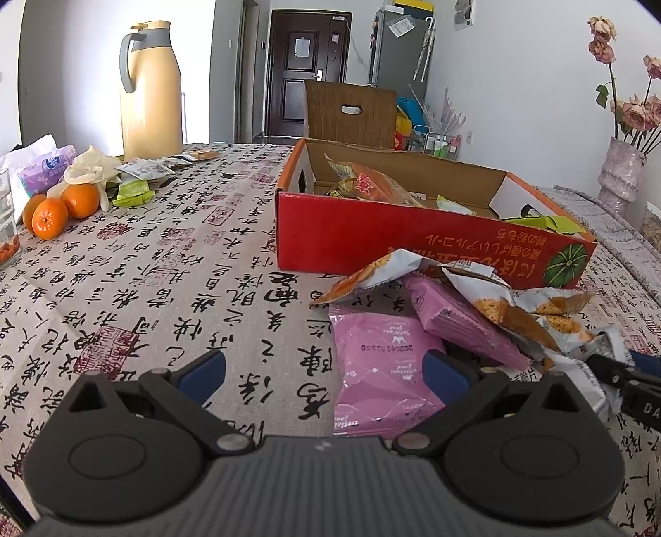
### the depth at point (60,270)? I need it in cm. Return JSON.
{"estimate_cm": 22.4}

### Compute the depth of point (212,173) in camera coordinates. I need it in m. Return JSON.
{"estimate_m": 0.462}

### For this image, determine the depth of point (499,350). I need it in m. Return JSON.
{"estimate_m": 0.152}

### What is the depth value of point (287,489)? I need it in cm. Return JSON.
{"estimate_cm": 4.5}

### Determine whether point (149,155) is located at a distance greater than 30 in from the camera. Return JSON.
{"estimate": false}

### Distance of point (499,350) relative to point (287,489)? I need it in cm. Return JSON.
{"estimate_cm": 15.1}

